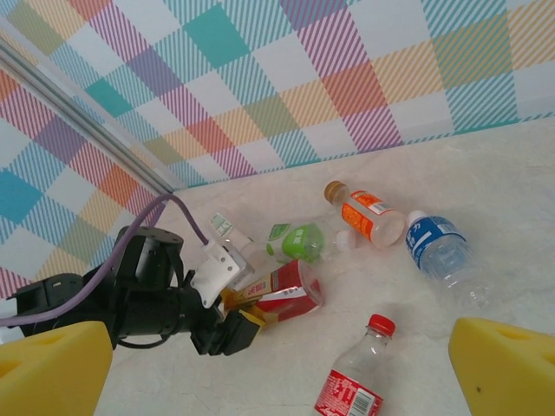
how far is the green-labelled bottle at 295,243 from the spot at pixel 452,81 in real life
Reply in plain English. Close to 0.340 metres.
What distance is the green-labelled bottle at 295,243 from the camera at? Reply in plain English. Estimated at 0.528 metres.
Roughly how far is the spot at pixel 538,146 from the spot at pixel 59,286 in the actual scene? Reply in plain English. They're about 0.623 metres apart.
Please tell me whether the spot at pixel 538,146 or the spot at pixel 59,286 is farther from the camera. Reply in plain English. the spot at pixel 538,146
